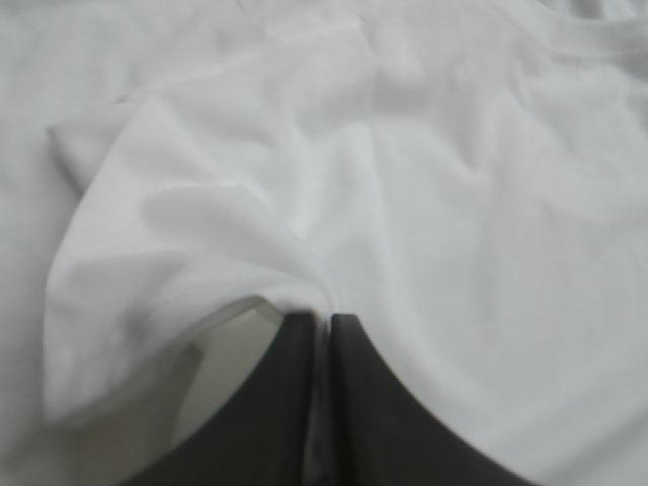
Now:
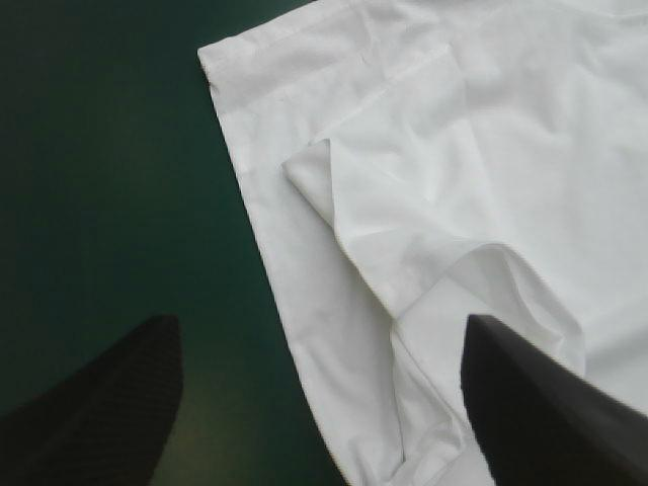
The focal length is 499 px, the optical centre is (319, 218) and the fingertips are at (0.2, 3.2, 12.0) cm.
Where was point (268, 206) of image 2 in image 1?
[13, 191]
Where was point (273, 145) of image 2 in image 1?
[53, 89]
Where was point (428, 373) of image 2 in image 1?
out of view
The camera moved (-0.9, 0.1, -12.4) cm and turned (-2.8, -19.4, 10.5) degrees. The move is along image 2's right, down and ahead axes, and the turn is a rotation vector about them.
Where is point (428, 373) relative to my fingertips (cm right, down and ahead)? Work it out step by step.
Same point in image 1: out of view, so can't triangulate
Estimated depth ≈ 28.3 cm
Right of the camera = (x - centre x) × depth / focal length = (428 - 319) × 28.3 / 499 = 6.2 cm
Down from the camera = (y - centre y) × depth / focal length = (373 - 218) × 28.3 / 499 = 8.8 cm
Offset = (right, down, depth) - fingertips = (6.2, 8.8, 28.3) - (0.2, 3.2, 12.0) = (6.0, 5.6, 16.3) cm
Would the fingertips close on that exact spot? no
